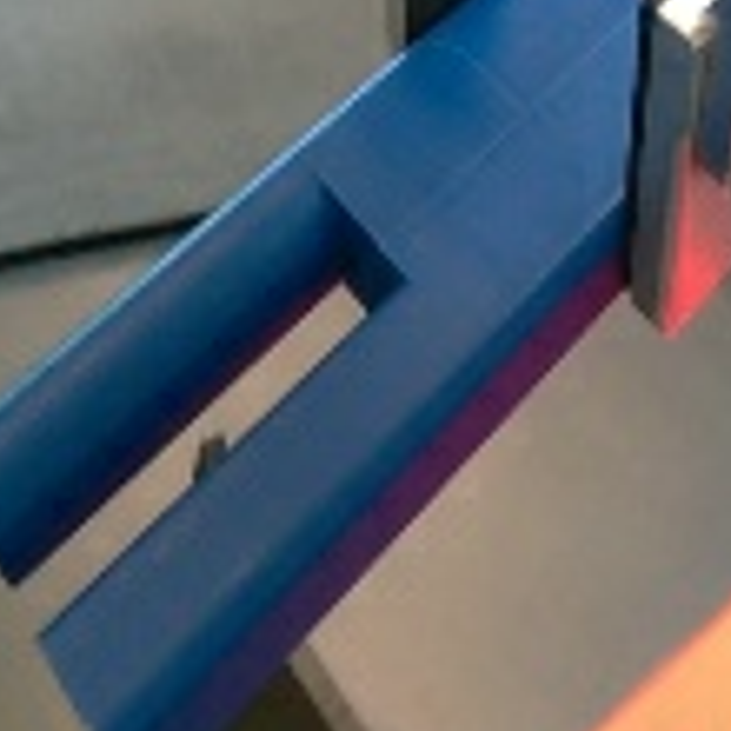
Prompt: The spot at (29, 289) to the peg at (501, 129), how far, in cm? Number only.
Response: 30

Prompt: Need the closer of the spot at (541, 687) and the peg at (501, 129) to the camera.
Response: peg at (501, 129)

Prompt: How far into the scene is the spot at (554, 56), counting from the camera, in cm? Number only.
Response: 14

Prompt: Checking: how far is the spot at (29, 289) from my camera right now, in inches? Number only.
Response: 16

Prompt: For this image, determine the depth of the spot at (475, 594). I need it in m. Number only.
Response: 0.35

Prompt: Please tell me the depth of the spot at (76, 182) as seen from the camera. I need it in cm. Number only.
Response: 42

